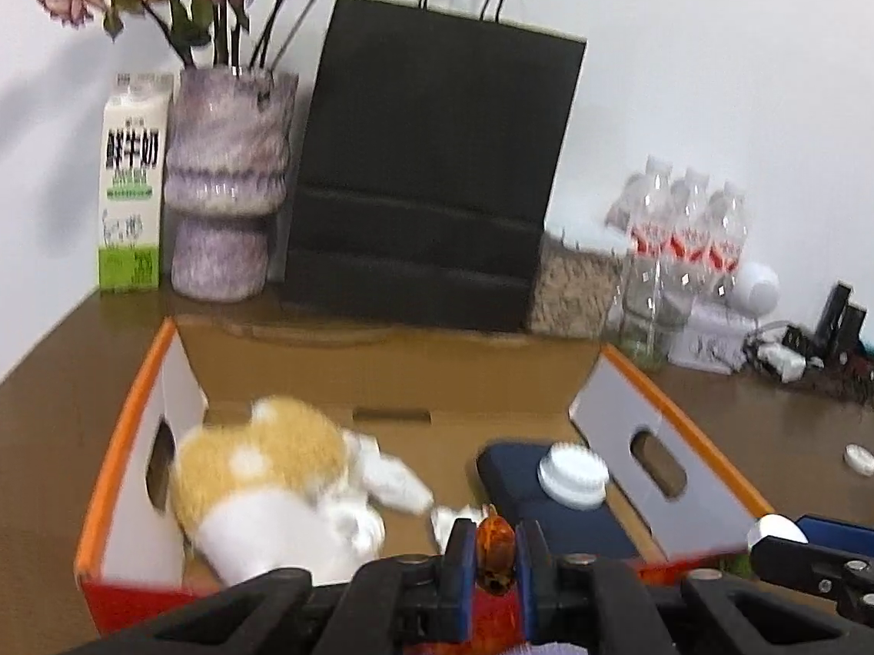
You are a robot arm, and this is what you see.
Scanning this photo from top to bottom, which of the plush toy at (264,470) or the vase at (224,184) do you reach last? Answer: the plush toy
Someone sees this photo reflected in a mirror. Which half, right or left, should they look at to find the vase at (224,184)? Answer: right
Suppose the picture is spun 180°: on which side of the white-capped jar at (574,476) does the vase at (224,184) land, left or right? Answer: right
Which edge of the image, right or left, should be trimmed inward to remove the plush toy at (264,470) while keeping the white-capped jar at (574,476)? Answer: left
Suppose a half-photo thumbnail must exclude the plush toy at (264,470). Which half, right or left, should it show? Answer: right
